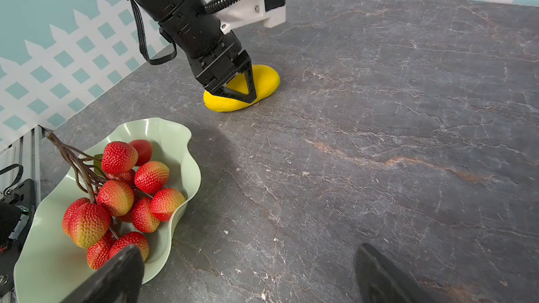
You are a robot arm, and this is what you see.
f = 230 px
Prompt: Find how much the pale green fruit bowl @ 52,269 is above or below the end effector axis, per the wrist camera.
(A) 15.7 cm up
(B) 15.7 cm down
Response: B

Prompt: how far forward along the gripper's axis is the pale green fruit bowl relative to the finger tips
(A) 10.2 cm
(B) 25.8 cm
(C) 16.2 cm
Response: A

Prompt: Does aligning the hand with the pale green fruit bowl involve moving right?
(A) Yes
(B) No
Response: B

Prompt: Before grasping the yellow fruit @ 265,76, does the gripper need to go left?
(A) No
(B) Yes
Response: A

Prompt: how far is the yellow fruit @ 265,76 in front of gripper along the direction its pointing
(A) 14.4 cm
(B) 28.9 cm
Response: B

